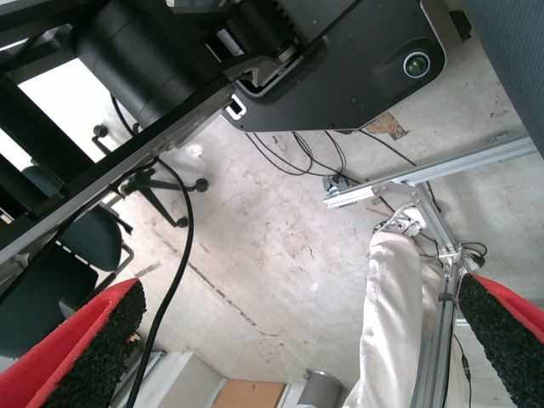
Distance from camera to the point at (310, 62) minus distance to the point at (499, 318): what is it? ~70.0 cm
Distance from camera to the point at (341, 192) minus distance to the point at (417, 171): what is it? ~22.6 cm
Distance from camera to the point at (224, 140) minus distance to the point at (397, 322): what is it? ~67.5 cm
